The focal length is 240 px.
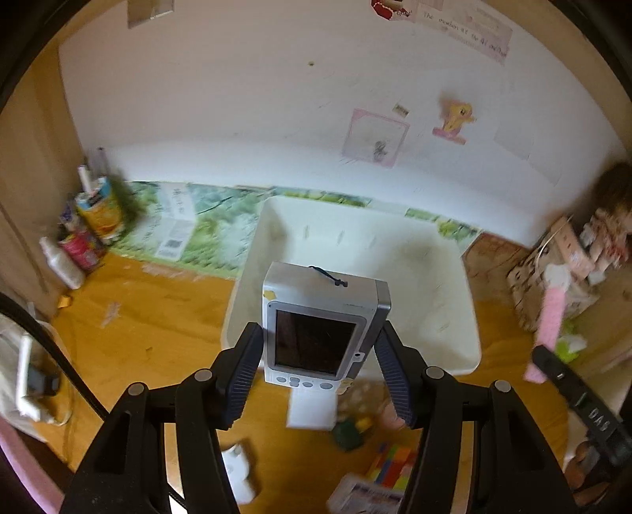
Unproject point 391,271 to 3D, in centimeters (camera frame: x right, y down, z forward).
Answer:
(13.4, 1.2, 42.1)

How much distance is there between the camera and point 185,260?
387 mm

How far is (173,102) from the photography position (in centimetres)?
24.3

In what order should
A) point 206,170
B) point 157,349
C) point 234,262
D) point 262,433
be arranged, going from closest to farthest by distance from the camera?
1. point 262,433
2. point 157,349
3. point 206,170
4. point 234,262

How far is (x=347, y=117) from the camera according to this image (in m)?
0.260

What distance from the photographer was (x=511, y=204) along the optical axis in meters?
0.308

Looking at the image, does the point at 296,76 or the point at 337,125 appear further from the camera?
the point at 337,125

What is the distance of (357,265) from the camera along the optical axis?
419 mm

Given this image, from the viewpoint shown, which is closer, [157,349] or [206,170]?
[157,349]

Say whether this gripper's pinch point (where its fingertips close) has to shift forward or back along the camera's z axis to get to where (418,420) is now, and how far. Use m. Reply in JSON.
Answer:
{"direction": "back", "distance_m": 0.068}

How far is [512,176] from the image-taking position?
10.53 inches

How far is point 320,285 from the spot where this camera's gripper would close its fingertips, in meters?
0.035

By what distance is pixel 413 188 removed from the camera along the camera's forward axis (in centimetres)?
33.1

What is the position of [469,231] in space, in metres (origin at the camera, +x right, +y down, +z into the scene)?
(0.275, -0.059, 0.374)

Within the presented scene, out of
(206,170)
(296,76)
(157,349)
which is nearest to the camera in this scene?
(296,76)

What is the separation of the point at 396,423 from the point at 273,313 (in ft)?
0.889

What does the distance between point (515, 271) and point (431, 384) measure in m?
0.546

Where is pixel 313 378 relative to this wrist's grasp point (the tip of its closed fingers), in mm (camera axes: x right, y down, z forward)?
(-2, 33, 3)

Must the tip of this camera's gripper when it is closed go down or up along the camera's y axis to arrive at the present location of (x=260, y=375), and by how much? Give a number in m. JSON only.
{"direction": "down", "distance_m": 0.115}

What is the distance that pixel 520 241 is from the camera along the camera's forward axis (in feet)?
1.209

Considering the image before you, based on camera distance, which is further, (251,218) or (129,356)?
(251,218)

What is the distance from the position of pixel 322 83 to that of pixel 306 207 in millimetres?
195

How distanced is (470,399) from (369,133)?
30.0 cm

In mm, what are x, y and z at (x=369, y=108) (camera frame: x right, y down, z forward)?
(64, -188, 246)

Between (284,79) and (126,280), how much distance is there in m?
0.417

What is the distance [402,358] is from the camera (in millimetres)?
86

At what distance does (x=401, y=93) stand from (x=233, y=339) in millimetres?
346
